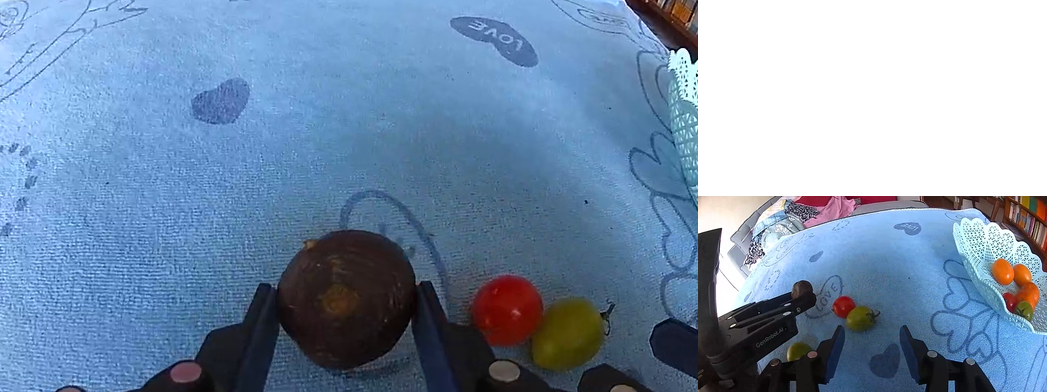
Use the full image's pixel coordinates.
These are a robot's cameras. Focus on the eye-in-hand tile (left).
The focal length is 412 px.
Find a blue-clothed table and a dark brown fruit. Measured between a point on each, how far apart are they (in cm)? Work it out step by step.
Blue-clothed table: at (281, 121), depth: about 20.4 cm
Dark brown fruit: at (347, 307), depth: about 10.7 cm
Gap in the image plane: about 7.4 cm
Depth gap = 20.4 - 10.7 = 9.7 cm
Straight-line distance = sqrt(gap in the image plane^2 + depth gap^2) = sqrt(7.4^2 + 9.7^2) = 12.2 cm
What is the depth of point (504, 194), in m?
0.192
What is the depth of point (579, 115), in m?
0.242
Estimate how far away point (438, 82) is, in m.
0.243
